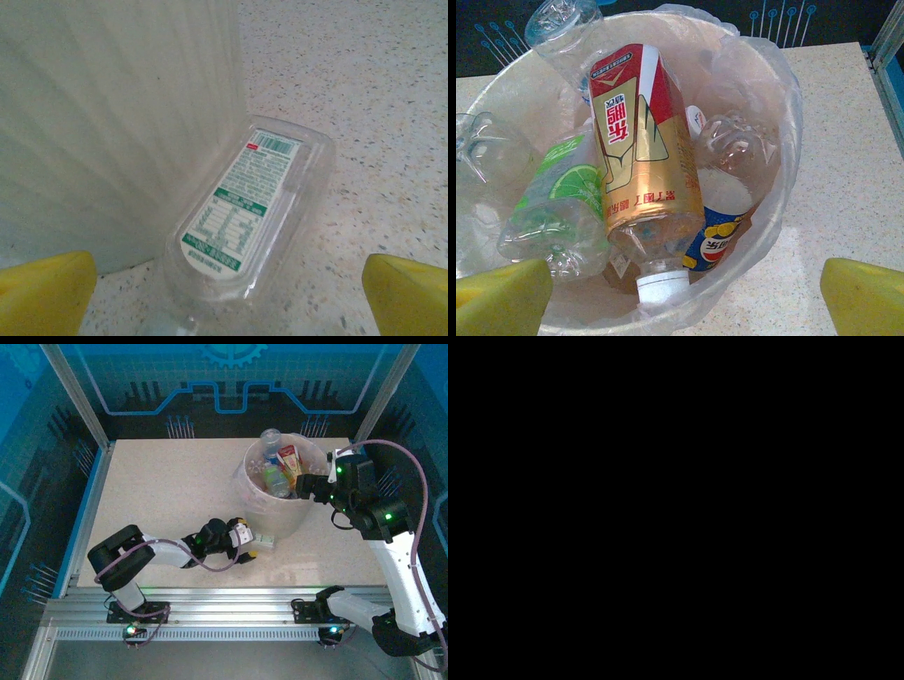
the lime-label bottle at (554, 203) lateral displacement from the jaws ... left 8.2 cm
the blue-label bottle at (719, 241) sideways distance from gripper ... right 3.2 cm
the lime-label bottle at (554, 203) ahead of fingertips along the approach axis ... 7.8 cm
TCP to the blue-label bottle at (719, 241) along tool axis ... 12.1 cm
